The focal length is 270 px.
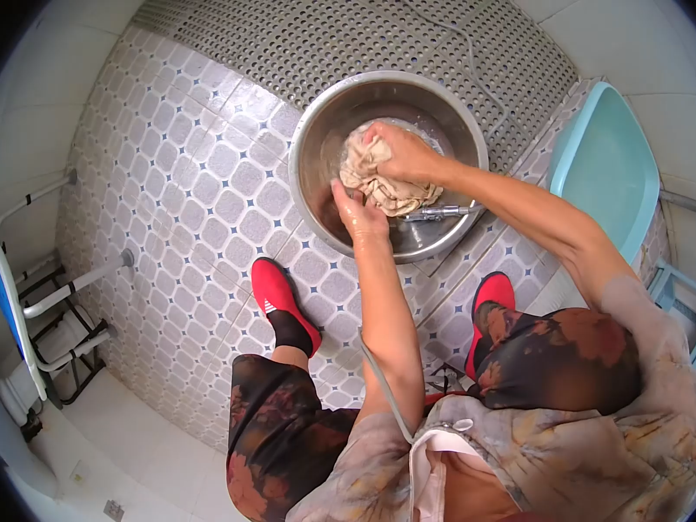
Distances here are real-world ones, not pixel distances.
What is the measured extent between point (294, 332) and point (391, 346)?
0.874 feet

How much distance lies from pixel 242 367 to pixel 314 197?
1.012 feet

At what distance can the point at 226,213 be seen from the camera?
1.776ft

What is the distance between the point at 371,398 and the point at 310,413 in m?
0.080

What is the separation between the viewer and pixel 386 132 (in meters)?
0.365

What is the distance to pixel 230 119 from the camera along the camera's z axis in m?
0.465

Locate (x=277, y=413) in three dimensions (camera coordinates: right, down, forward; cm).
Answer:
(-8.5, 17.9, 27.0)

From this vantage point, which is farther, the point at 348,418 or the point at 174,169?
the point at 174,169

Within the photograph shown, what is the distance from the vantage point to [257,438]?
22.2cm

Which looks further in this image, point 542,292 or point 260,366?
point 542,292

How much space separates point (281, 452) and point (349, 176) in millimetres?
445

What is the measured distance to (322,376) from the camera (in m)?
0.681

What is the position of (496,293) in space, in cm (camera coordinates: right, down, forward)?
(28.0, 6.0, 44.9)

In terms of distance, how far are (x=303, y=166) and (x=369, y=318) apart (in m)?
0.268

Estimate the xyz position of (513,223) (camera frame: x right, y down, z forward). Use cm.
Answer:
(20.8, -4.9, 29.0)

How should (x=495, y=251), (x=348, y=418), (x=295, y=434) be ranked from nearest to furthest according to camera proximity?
(x=295, y=434)
(x=348, y=418)
(x=495, y=251)

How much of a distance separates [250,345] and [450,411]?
56.5cm

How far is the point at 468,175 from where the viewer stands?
305mm

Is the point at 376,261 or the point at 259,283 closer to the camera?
the point at 376,261

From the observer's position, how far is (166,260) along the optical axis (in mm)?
577

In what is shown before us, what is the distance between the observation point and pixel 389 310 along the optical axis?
36.6 cm

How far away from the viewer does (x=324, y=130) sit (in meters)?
0.424

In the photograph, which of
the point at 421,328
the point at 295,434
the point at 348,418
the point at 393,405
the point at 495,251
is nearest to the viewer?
the point at 295,434
